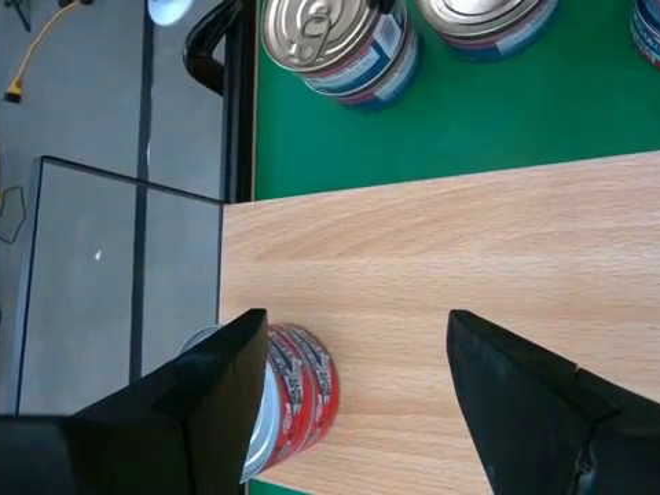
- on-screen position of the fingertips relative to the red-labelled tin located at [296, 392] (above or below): above
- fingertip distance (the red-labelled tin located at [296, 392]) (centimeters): 14.0
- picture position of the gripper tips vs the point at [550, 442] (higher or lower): higher
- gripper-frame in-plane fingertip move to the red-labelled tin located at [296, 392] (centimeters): 2.3 left / 9.5 down
